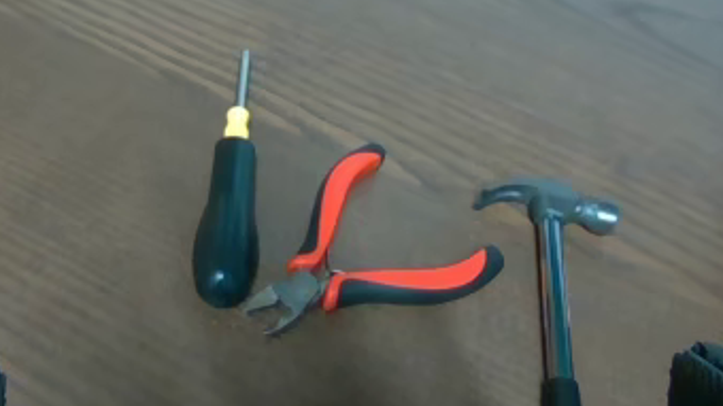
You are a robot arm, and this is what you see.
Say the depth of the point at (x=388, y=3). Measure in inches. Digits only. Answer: 16.7
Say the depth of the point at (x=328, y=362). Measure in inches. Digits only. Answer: 10.1
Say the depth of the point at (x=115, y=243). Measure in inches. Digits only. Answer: 10.6
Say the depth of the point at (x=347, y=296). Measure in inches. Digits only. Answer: 10.6
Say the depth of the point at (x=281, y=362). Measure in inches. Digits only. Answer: 10.0
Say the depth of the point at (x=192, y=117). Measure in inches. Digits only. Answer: 12.7
